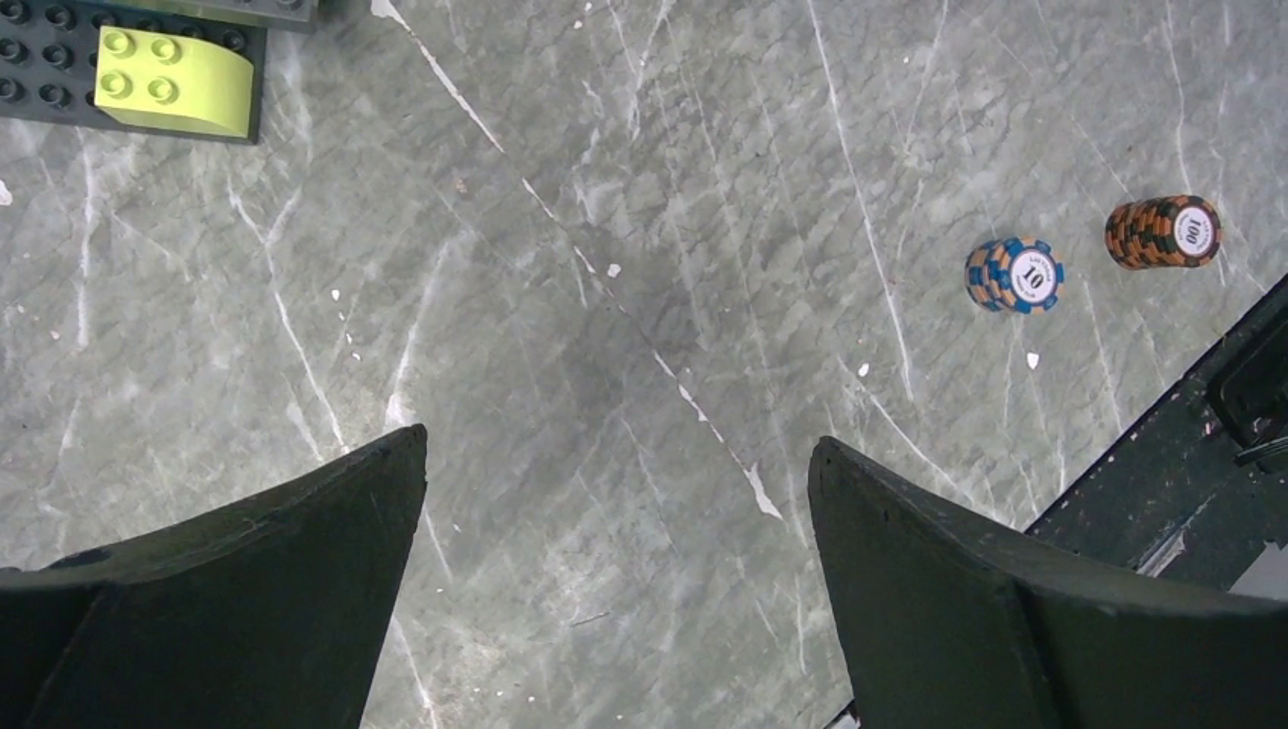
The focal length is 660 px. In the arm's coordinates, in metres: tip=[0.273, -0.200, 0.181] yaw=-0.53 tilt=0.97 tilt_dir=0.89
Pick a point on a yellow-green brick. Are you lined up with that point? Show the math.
Yellow-green brick: at (172, 82)
Where the gripper would land, going straight down: (556, 428)
Gap right in the image ~ -0.156 m
Gap up in the image ~ 0.136 m
Image right, in the arm's axes = (cos(yaw), sin(yaw)) = (cos(-0.53), sin(-0.53)) = (0.863, -0.506)
Image up, in the arm's axes = (-sin(yaw), cos(yaw)) = (0.506, 0.863)
Move = gap right * image right + gap up * image up = -0.156 * (0.863, -0.506) + 0.136 * (0.506, 0.863) = (-0.066, 0.196) m
Target = tip + move = (0.273, -0.200) + (-0.066, 0.196) = (0.207, -0.004) m
Length of the move = sqrt((-0.066)**2 + 0.196**2) = 0.207 m
Lined up (within 0.02 m)? 0.207 >= 0.02, so no
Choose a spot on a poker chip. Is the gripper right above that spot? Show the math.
Poker chip: at (1165, 228)
Where the gripper would land, going straight down: (556, 428)
Gap right in the image ~ 0.325 m
Gap up in the image ~ 0.109 m
Image right, in the arm's axes = (cos(yaw), sin(yaw)) = (cos(-0.53), sin(-0.53)) = (0.863, -0.506)
Image up, in the arm's axes = (-sin(yaw), cos(yaw)) = (0.506, 0.863)
Move = gap right * image right + gap up * image up = 0.325 * (0.863, -0.506) + 0.109 * (0.506, 0.863) = (0.336, -0.070) m
Target = tip + move = (0.273, -0.200) + (0.336, -0.070) = (0.609, -0.270) m
Length of the move = sqrt(0.336**2 + (-0.070)**2) = 0.343 m
Lined up (within 0.02 m)? 0.343 >= 0.02, so no
